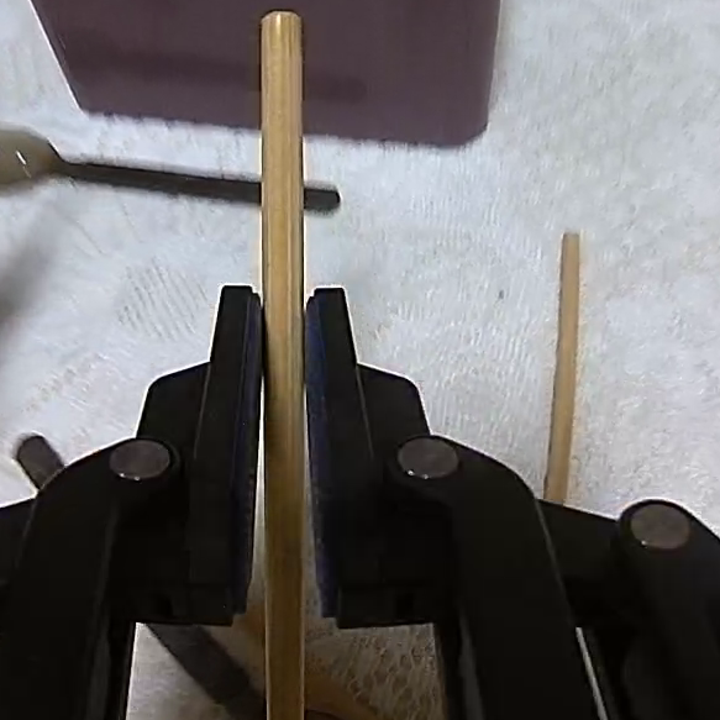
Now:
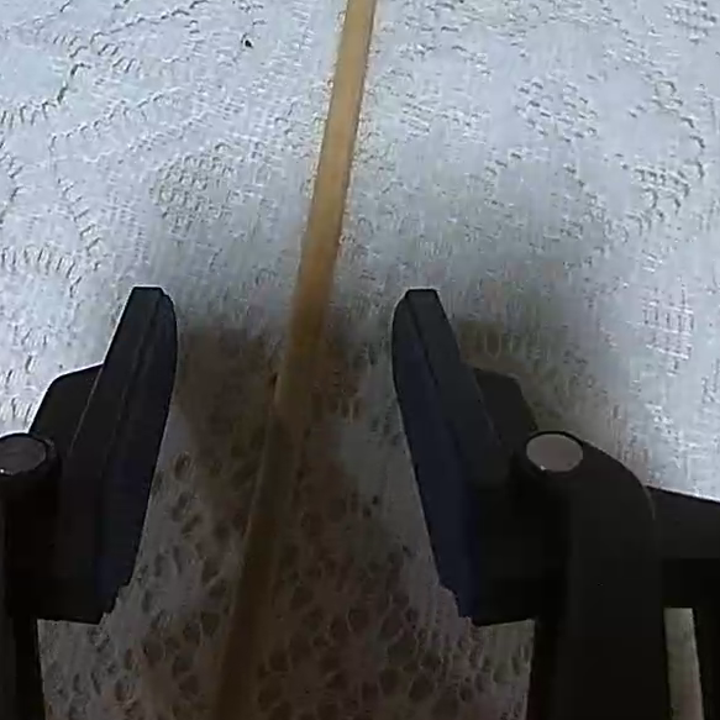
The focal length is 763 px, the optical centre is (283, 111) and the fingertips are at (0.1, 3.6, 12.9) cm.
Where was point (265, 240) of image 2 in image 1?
[525, 421]
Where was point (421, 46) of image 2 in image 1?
[608, 292]
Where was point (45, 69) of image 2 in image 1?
[366, 313]
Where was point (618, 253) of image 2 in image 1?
out of view
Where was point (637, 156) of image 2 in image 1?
out of view
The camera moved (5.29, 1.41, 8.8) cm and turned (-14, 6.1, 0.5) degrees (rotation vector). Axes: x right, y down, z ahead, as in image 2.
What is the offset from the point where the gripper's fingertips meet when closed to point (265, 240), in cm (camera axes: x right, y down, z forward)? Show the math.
In image 1: (525, 421)
Lens distortion: too large to triangulate
Estimated depth ≈ 14.1 cm
Right of the camera = (x - centre x) * depth / focal length = (265 - 283) * 14.1 / 763 = -0.3 cm
Down from the camera = (y - centre y) * depth / focal length = (240 - 111) * 14.1 / 763 = 2.4 cm
From the fingertips = (right, down, depth) - fingertips = (-0.3, 2.4, 14.1) - (0.1, 3.6, 12.9) = (-0.4, -1.2, 1.2) cm
If I closed now, would that point be between the fingertips? maybe
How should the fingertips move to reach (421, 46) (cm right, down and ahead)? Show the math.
In image 1: (608, 292)
Lens distortion: too large to triangulate
Estimated depth ≈ 16.1 cm
Right of the camera = (x - centre x) * depth / focal length = (421 - 283) * 16.1 / 763 = 2.9 cm
Down from the camera = (y - centre y) * depth / focal length = (46 - 111) * 16.1 / 763 = -1.4 cm
From the fingertips = (right, down, depth) - fingertips = (2.9, -1.4, 16.1) - (0.1, 3.6, 12.9) = (2.8, -5.0, 3.2) cm
If I closed now, would that point be between the fingertips? no
